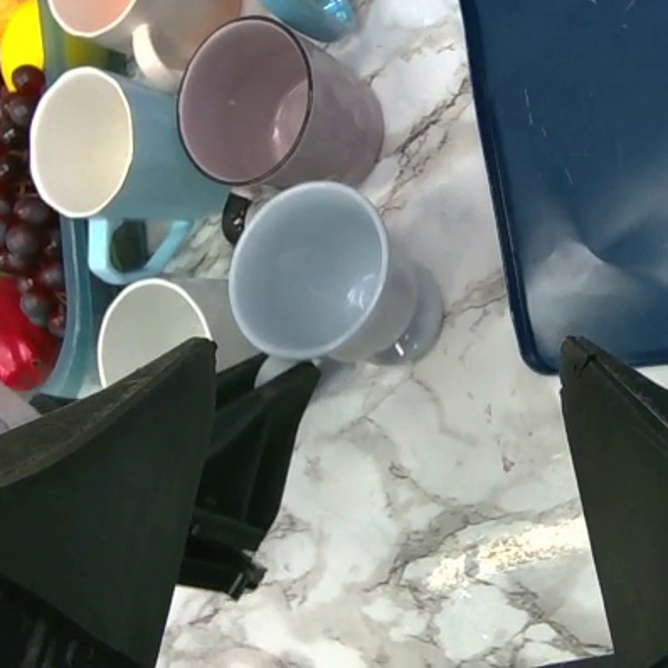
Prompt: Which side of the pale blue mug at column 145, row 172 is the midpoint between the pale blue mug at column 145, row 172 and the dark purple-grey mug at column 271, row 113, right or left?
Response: right

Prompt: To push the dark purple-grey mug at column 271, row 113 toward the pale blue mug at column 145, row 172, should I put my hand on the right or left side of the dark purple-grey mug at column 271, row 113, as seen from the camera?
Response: right

